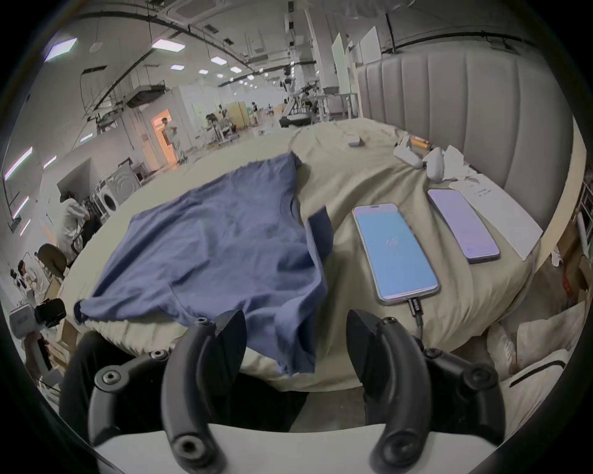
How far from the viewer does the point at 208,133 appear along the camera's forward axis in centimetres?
533.5

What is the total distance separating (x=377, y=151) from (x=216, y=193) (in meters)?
0.448

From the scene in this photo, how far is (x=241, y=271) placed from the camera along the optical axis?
0.205 m

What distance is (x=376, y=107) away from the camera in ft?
2.236

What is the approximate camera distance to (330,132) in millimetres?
671

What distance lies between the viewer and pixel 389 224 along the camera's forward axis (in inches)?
8.41

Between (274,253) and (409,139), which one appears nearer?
(274,253)

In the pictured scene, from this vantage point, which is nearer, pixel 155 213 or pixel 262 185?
pixel 262 185

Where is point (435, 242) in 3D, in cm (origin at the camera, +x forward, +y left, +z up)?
(17.7, -17.5, -0.7)

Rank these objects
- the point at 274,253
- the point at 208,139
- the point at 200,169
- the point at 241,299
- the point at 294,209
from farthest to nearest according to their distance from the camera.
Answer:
the point at 208,139, the point at 200,169, the point at 294,209, the point at 274,253, the point at 241,299

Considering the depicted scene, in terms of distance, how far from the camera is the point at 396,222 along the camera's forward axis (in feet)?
0.696

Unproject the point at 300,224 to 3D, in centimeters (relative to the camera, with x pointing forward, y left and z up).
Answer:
(24.6, -0.5, 1.8)

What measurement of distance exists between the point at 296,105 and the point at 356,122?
355.0 centimetres

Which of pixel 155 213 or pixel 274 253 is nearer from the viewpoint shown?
pixel 274 253

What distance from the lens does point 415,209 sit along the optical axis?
0.231m

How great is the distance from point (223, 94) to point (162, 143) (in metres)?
3.211

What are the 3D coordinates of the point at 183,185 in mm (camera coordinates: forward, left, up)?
(575, 443, 201)

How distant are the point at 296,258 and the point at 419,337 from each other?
0.493 ft

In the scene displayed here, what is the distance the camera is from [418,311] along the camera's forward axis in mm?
130

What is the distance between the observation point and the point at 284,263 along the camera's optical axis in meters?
0.190

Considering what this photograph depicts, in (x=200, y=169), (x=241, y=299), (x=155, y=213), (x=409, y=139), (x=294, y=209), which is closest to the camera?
(x=241, y=299)

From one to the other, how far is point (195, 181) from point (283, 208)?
48.8 centimetres

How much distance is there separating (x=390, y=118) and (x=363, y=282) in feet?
2.685
